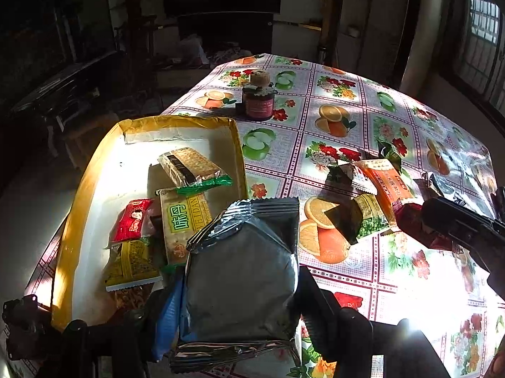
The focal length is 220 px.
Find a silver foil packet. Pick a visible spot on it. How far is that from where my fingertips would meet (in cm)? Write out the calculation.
Where the fingertips would meet: pixel (241, 269), depth: about 13.1 cm
Silver foil packet: pixel (239, 311), depth: about 9.5 cm
Forward = object depth - fingertip depth = 9.5 - 13.1 = -3.6 cm
Right of the fingertips: about -0.1 cm
Down from the fingertips: about 1.1 cm
Total distance = sqrt(forward^2 + right^2 + down^2) = sqrt((-3.6)^2 + (-0.1)^2 + 1.1^2) = 3.8 cm
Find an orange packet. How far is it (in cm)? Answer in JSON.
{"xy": [380, 171], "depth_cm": 26.7}
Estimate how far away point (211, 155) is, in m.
0.306
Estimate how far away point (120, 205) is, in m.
0.247
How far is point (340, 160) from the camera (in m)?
0.311
